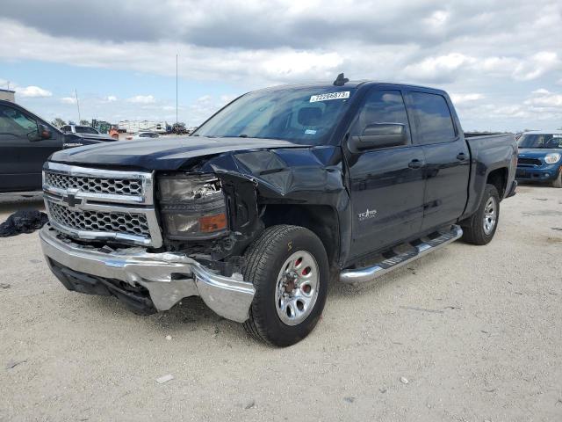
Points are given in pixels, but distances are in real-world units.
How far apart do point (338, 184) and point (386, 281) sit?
5.26ft

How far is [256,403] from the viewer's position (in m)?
2.60

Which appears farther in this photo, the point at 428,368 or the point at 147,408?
the point at 428,368

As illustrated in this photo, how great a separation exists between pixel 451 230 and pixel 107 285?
151 inches

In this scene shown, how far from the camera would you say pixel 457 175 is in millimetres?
5012

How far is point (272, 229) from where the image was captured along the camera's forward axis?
3.05 m

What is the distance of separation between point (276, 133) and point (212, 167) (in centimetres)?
124

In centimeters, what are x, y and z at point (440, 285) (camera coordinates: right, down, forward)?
(153, 71, 453)

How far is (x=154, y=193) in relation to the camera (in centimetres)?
266

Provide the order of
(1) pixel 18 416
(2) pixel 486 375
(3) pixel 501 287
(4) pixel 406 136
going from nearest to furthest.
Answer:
(1) pixel 18 416, (2) pixel 486 375, (4) pixel 406 136, (3) pixel 501 287

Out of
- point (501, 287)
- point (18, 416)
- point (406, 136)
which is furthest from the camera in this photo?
point (501, 287)

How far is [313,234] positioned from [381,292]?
54.9 inches

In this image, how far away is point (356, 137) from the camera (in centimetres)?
351

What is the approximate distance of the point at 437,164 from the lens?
4582 mm

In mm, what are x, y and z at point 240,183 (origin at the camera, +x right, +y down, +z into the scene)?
(-241, -163, 2787)

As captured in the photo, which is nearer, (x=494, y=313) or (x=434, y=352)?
(x=434, y=352)

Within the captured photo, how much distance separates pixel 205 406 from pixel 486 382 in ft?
5.44

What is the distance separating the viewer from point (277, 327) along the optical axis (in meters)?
3.02

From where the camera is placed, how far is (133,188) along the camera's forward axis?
2.72 m

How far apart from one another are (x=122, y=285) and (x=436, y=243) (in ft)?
10.2

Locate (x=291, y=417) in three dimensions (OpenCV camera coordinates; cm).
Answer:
(6, 108, 248)

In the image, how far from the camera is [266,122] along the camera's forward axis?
4.00m
